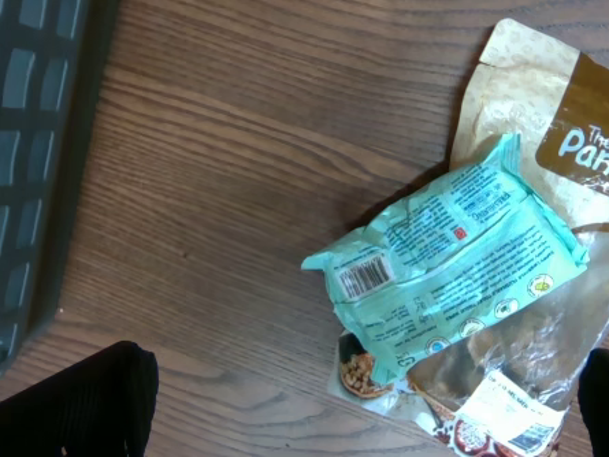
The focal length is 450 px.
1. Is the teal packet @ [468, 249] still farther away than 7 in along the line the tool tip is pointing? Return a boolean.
false
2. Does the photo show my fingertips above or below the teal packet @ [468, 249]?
The fingertips appear below the teal packet @ [468, 249] in the photo.
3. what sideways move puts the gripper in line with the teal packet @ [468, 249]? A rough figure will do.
With respect to the gripper tips, the lateral displacement of the teal packet @ [468, 249] is 2 in right.
